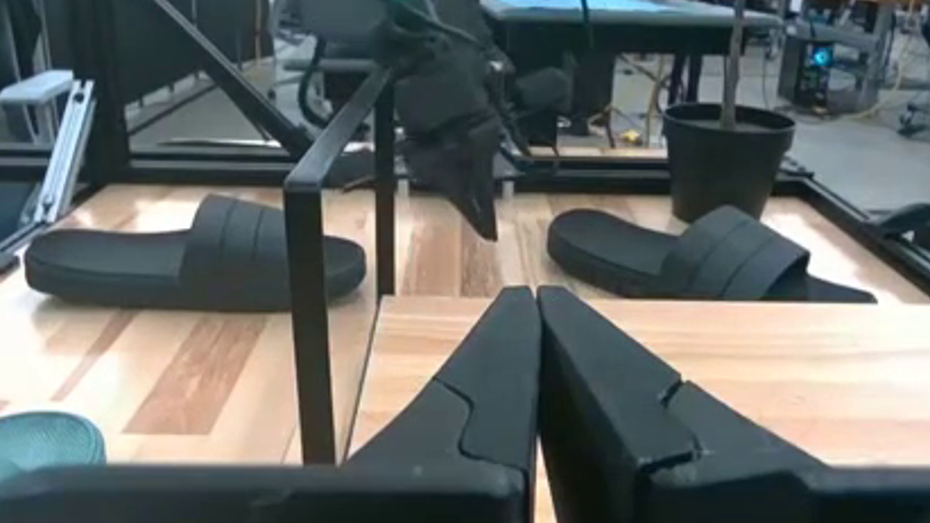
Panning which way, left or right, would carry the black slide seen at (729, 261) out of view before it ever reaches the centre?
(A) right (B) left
B
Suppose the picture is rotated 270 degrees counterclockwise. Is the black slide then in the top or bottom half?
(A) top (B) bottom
B
